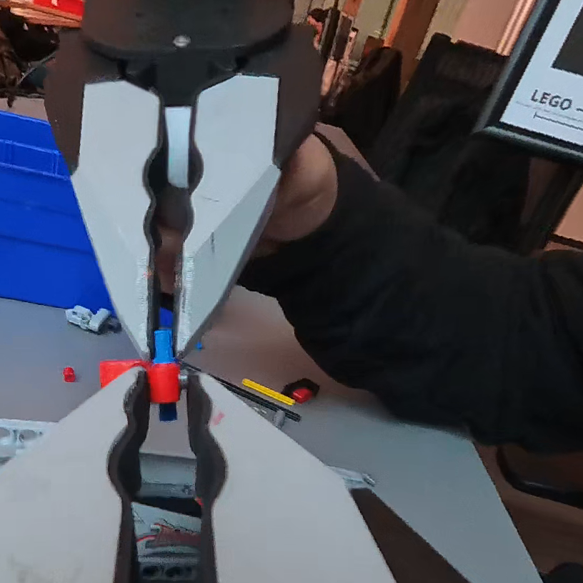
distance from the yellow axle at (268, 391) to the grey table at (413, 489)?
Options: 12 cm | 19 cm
12 cm

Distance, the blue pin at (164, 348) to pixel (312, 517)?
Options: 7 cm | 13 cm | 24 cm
7 cm

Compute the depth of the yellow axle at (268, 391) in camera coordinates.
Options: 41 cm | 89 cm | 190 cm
41 cm

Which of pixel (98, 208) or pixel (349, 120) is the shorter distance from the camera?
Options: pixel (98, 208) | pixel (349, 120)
pixel (98, 208)

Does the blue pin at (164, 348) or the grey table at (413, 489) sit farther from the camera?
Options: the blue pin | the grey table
the grey table

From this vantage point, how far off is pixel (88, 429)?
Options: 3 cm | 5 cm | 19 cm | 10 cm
10 cm

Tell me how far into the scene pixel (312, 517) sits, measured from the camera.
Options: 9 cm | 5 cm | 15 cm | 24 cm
9 cm

